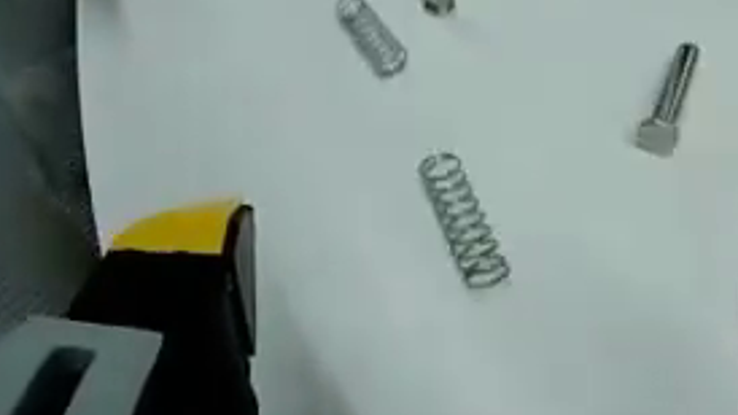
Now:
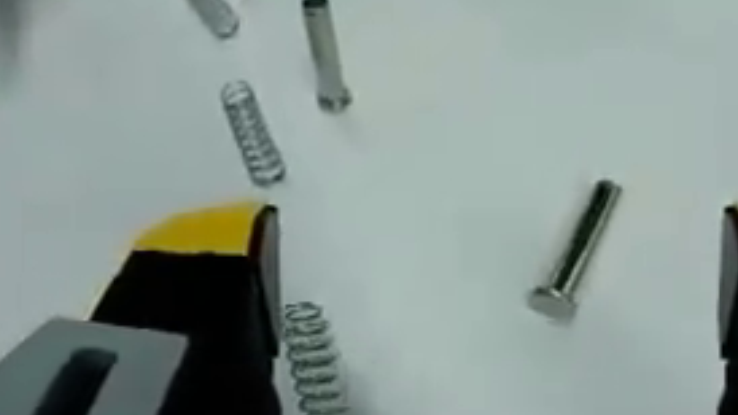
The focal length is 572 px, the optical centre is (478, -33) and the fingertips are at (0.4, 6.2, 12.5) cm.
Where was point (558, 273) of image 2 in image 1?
[658, 108]
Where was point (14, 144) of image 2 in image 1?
[121, 82]
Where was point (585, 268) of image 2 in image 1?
[682, 100]
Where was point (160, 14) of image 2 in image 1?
out of view
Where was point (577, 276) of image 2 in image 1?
[677, 106]
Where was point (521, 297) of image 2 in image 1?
[624, 136]
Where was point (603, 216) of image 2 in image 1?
[688, 66]
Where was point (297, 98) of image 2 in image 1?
[406, 5]
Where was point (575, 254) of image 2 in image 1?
[671, 91]
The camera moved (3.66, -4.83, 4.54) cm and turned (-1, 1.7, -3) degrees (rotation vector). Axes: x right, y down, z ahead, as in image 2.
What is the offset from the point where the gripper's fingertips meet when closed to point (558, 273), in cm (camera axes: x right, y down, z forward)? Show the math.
Match in image 1: (658, 108)
Lens distortion: too large to triangulate
Estimated depth ≈ 18.2 cm
Right of the camera ≈ 2.9 cm
Down from the camera ≈ 11.0 cm
From the fingertips = (right, down, depth) - fingertips = (2.9, 11.0, 18.2) - (0.4, 6.2, 12.5) = (2.5, 4.8, 5.7) cm
Between the fingers? no
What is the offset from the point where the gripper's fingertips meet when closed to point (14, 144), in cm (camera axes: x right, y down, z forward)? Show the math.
Match in image 1: (121, 82)
Lens distortion: too large to triangulate
Estimated depth ≈ 20.8 cm
Right of the camera ≈ -23.5 cm
Down from the camera ≈ 9.0 cm
From the fingertips = (right, down, depth) - fingertips = (-23.5, 9.0, 20.8) - (0.4, 6.2, 12.5) = (-23.9, 2.8, 8.3) cm
Between the fingers? no
